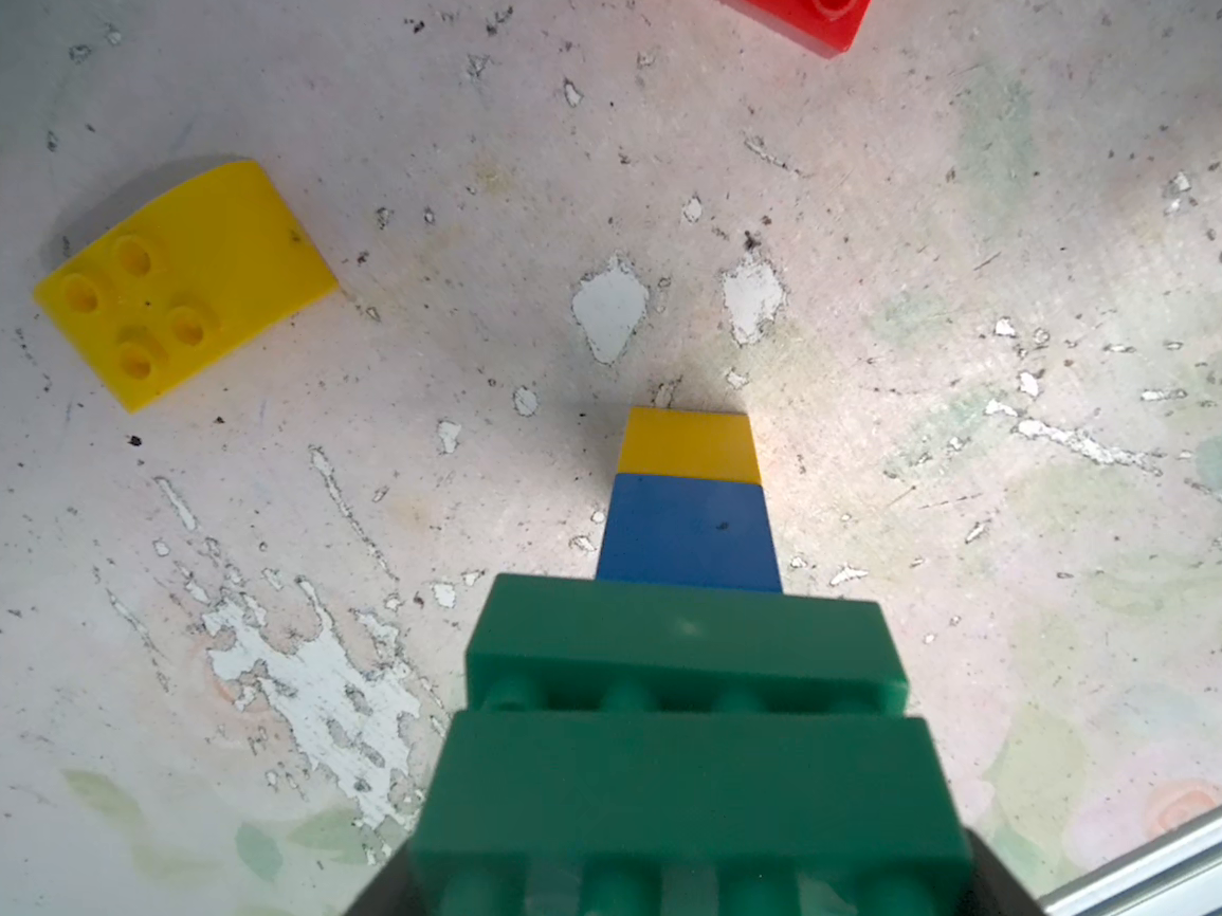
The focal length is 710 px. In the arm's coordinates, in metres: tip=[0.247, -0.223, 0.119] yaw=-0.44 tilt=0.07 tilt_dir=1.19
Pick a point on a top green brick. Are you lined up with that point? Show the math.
Top green brick: pixel (684, 789)
Going straight down, the gripper lands at: (688, 840)
Offset right in the picture ≈ 0.000 m
Offset up in the picture ≈ 0.026 m
Picture right, in the arm's axes = (cos(yaw), sin(yaw)) = (cos(-0.44), sin(-0.44)) = (0.905, -0.426)
Picture up, in the arm's axes = (-sin(yaw), cos(yaw)) = (0.426, 0.905)
Move = offset right * picture right + offset up * picture up = 0.000 * (0.905, -0.426) + 0.026 * (0.426, 0.905) = (0.011, 0.024) m
Goal = tip + move = (0.247, -0.223) + (0.011, 0.024) = (0.258, -0.199) m
Distance to move = sqrt(0.011^2 + 0.024^2) = 0.026 m
Lined up (within 0.02 m)? 0.026 >= 0.02, so no
